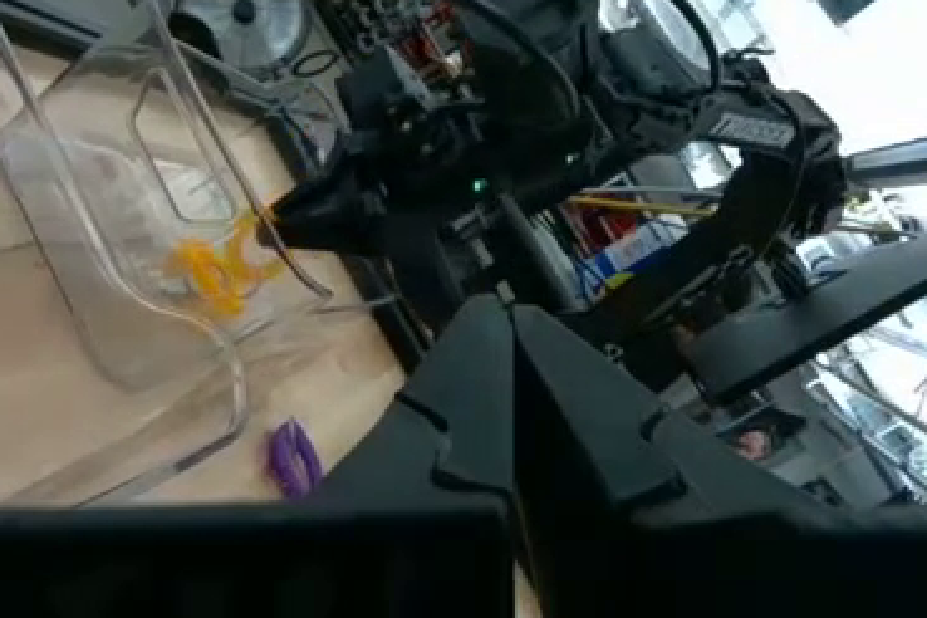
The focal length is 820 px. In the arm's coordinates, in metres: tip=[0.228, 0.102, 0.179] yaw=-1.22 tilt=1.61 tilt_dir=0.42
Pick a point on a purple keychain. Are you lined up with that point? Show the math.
Purple keychain: pixel (292, 453)
Going straight down, the gripper lands: below the image
Gap right in the image ≈ 0.122 m
Gap up in the image ≈ 0.289 m
Image right, in the arm's axes = (cos(yaw), sin(yaw)) = (cos(-1.22), sin(-1.22)) = (0.344, -0.939)
Image up, in the arm's axes = (-sin(yaw), cos(yaw)) = (0.939, 0.344)
Move = gap right · image right + gap up · image up = 0.122 · (0.344, -0.939) + 0.289 · (0.939, 0.344) = (0.313, -0.015) m
Target = tip + move = (0.228, 0.102) + (0.313, -0.015) = (0.541, 0.087) m
Length of the move = √(0.313² + (-0.015)²) = 0.313 m
Lined up (within 0.02 m)? 0.313 ≥ 0.02, so no
